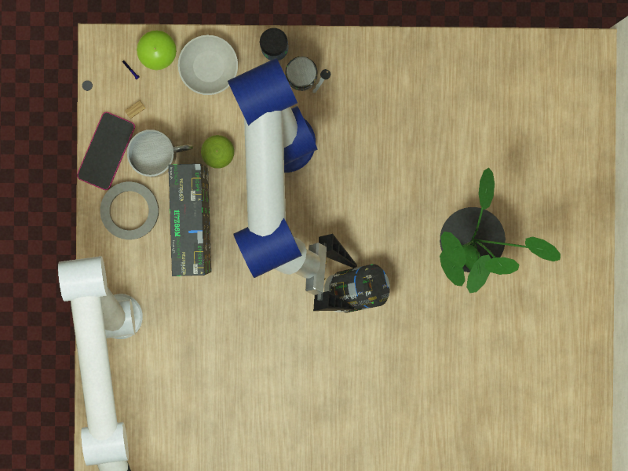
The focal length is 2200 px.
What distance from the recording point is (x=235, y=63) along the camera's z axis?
4.239m

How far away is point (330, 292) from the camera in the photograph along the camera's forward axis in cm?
417.5

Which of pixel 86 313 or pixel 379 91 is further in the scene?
pixel 379 91

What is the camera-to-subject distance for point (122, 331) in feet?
13.414

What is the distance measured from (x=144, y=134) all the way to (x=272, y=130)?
442 millimetres

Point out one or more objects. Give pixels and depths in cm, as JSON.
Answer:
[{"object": "jar", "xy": [301, 73], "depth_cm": 416.9}, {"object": "can", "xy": [274, 44], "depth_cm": 413.7}]

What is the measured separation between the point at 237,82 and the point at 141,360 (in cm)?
67.5

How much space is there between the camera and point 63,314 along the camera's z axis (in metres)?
5.147

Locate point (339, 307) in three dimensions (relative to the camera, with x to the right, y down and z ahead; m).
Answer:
(0.048, 0.134, 4.114)

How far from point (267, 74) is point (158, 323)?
642 mm

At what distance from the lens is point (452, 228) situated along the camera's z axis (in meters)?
4.160

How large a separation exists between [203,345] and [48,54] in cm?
115.2

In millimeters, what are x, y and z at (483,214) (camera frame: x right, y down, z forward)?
(319, -39, 4160)

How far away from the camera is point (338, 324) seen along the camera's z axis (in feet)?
14.018

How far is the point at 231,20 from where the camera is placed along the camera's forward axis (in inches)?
202.50

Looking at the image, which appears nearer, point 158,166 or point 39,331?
point 158,166

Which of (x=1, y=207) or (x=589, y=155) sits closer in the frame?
(x=589, y=155)

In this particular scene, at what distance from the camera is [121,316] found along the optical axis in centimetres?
402.6
